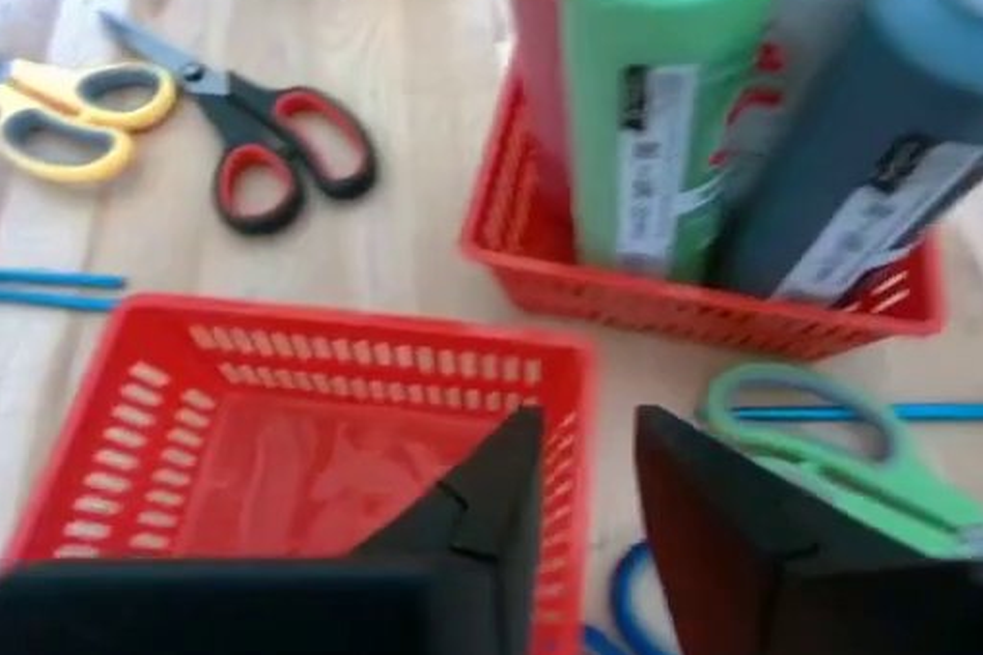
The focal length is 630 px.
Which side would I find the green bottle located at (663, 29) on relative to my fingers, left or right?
right

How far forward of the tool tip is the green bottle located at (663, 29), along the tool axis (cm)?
5.5 cm

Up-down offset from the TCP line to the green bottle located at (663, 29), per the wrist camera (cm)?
up by 6.8 cm

